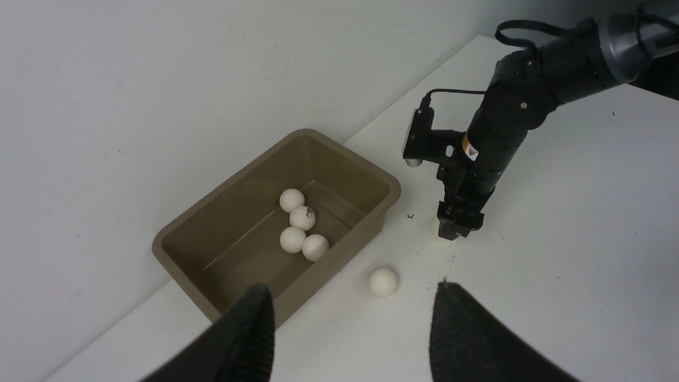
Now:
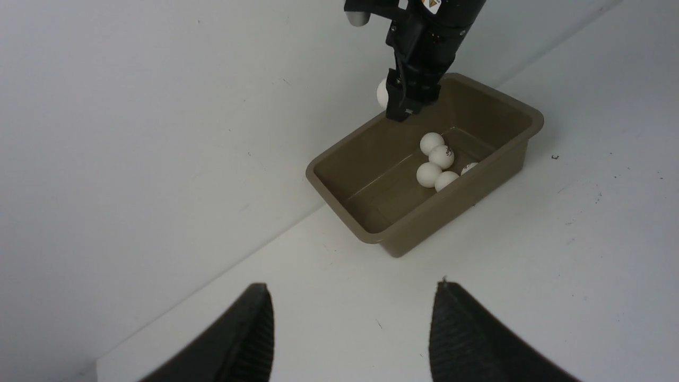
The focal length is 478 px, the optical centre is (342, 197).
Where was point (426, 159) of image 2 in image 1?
[288, 218]
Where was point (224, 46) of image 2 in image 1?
[36, 119]
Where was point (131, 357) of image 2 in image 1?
out of view
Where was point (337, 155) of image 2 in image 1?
[189, 223]
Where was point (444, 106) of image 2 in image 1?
[303, 162]
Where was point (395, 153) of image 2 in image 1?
[254, 212]
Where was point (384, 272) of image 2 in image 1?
hidden
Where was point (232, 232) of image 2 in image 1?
[61, 324]
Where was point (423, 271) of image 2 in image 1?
[293, 351]
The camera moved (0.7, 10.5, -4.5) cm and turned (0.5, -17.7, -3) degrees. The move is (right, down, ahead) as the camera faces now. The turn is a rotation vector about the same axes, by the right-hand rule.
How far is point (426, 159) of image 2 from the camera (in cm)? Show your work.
In image 1: (288, 218)
Lens distortion: small
Corrected for the turn = (288, 218) rotated by (-0.5, 17.7, 3) degrees = (436, 224)
Parallax in y = 224 - 159 = 65 px
Pixels from centre = 224 - 197 = 27 px
Depth = (focal length × move down - pixels from centre × move ahead) / parallax = (478 × 10.5 - 27 × (-4.5)) / 65 = (5019 - (-121.5)) / 65 = 5140.5 / 65 = 79.1 cm
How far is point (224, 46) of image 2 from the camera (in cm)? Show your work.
In image 1: (36, 119)
Lens distortion: small
Corrected for the turn = (36, 119) rotated by (-0.5, 17.7, 3) degrees = (218, 123)
Parallax in y = 123 - 46 = 77 px
Pixels from centre = 123 - 197 = -74 px
Depth = (focal length × move down - pixels from centre × move ahead) / parallax = (478 × 10.5 - (-74) × (-4.5)) / 77 = (5019 - 333) / 77 = 4686 / 77 = 60.9 cm
